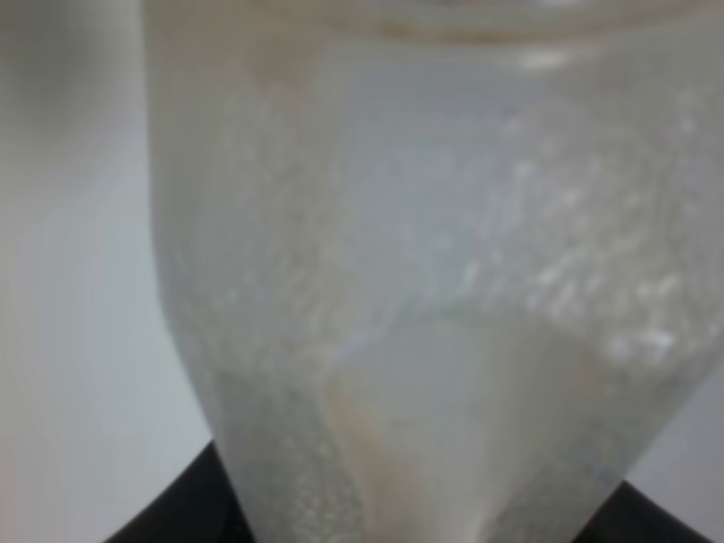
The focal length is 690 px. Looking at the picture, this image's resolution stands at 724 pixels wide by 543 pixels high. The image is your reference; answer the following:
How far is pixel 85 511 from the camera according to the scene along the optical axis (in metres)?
0.262

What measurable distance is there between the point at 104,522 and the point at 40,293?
0.091 meters

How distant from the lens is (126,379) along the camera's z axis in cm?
28.0

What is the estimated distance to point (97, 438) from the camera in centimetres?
26.7

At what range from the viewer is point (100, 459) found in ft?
0.876

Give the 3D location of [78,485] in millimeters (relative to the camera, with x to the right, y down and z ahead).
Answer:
(-107, 80, 260)

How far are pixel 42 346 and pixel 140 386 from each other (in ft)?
0.145

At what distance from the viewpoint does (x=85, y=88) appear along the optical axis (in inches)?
10.61

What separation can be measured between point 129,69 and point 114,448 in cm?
15.4

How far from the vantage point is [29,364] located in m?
0.250

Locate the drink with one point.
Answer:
(430,260)

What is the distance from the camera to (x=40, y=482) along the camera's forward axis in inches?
9.80

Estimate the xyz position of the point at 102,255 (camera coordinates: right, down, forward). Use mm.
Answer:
(-103, -7, 272)

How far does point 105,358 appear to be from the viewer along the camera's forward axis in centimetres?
27.3

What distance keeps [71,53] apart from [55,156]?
0.042 metres
